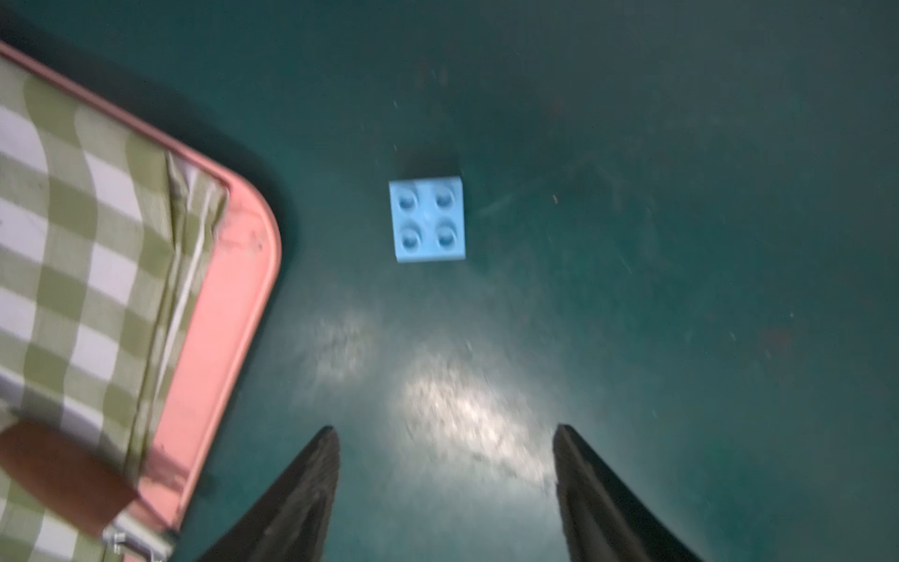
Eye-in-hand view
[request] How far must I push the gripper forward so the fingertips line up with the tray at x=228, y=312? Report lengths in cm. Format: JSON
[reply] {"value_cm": 8}
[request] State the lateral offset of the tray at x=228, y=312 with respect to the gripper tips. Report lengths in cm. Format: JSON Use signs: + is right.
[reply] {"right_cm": -12}
